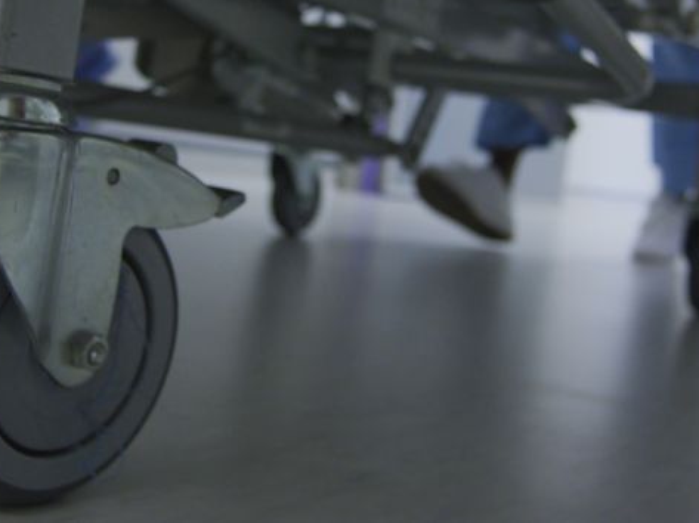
1. Give your best guess for how wide the white sneaker at column 470, row 198 is.
1. 0.200 m
2. 0.099 m
3. 0.049 m
2
2. How far is the white sneaker at column 470, row 198 located from the small black wheel at column 12, row 389?
1. 0.776 m
2. 1.665 m
2
3. Pick the farther one: the wheel fork bracket at column 40, row 200 or the white sneaker at column 470, row 198.
1. the wheel fork bracket
2. the white sneaker
2
